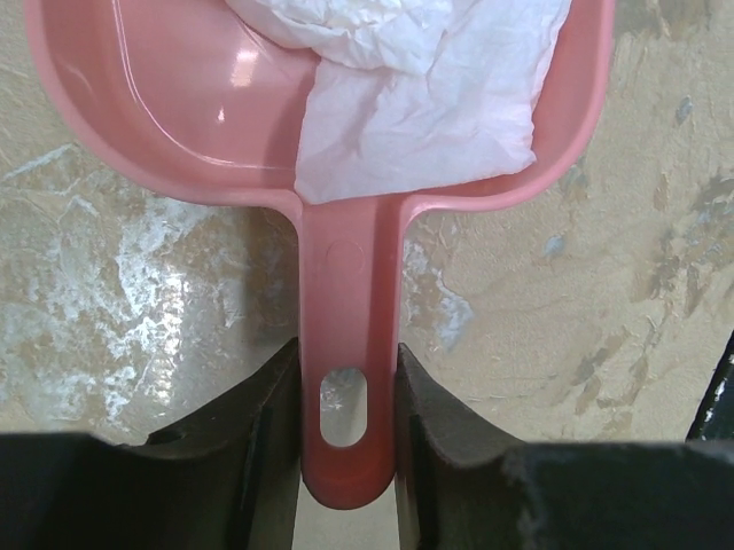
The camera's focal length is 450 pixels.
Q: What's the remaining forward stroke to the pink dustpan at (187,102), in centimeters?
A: 4.0
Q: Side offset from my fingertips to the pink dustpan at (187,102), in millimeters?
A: 44 to the left
